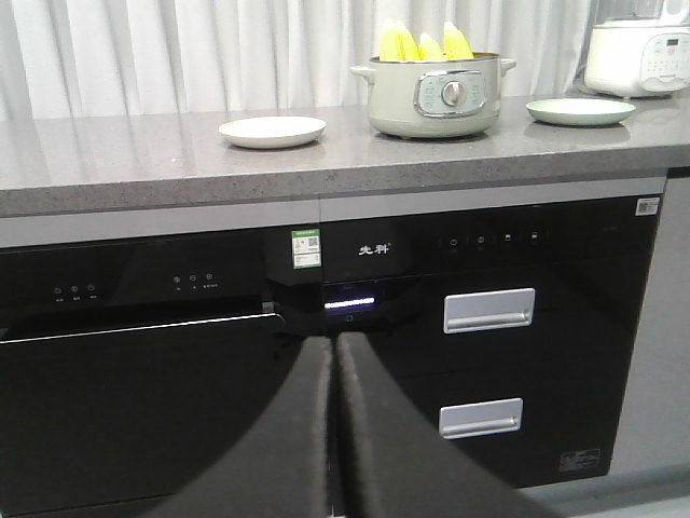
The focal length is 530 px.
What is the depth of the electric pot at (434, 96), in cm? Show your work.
True size: about 12.4 cm
Edges: (433, 61), (436, 137)
Size in the image = sqrt((436 - 433)^2 + (137 - 61)^2) = 76 px
Distance from the camera = focal length * true size / size in the image = 530 * 12.4 / 76 = 86.5 cm
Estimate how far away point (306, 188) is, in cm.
81.2
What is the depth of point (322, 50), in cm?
136.5
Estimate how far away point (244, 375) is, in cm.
92.5
